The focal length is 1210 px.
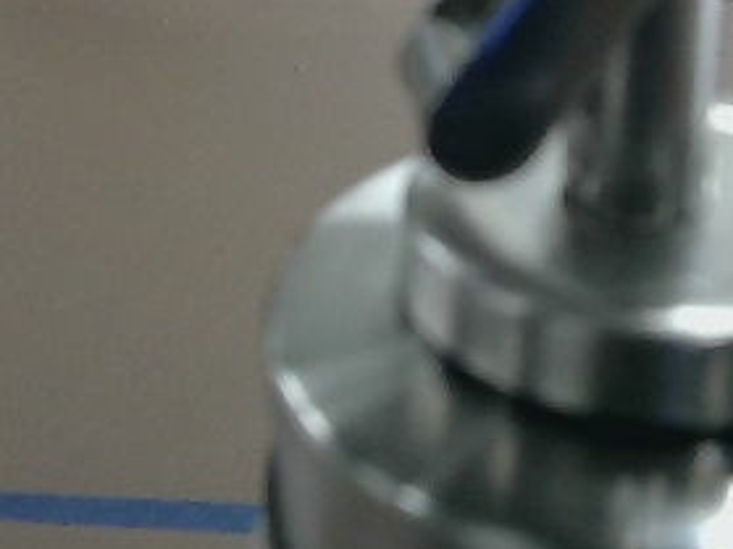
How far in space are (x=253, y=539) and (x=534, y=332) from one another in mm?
184

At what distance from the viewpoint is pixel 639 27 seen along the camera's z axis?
0.132 m

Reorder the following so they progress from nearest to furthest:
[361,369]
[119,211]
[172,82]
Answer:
[361,369]
[119,211]
[172,82]

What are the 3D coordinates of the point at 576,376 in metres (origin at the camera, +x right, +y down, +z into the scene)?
(0.024, 0.011, 0.135)

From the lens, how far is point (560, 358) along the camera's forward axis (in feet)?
0.444

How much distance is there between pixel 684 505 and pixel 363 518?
36 mm

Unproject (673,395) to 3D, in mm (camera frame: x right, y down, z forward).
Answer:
(34, 13, 132)

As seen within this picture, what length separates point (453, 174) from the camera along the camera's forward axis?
0.139m

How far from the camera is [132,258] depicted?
0.419 meters

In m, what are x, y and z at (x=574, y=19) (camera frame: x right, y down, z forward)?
(0.022, -0.027, 0.127)

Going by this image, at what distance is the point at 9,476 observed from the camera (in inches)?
12.95

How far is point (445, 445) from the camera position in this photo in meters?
0.140

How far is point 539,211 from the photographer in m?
0.149

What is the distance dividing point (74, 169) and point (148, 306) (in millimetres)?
105

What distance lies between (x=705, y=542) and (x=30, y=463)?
24.0 centimetres

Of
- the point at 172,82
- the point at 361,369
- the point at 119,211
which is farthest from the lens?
the point at 172,82

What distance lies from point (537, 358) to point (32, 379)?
255 millimetres

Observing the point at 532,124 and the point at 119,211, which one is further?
the point at 119,211

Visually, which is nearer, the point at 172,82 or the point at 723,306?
the point at 723,306

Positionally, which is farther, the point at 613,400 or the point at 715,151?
the point at 715,151

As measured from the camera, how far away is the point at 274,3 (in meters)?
0.633

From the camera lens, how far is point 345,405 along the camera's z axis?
0.148 metres

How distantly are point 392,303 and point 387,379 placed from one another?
14 millimetres
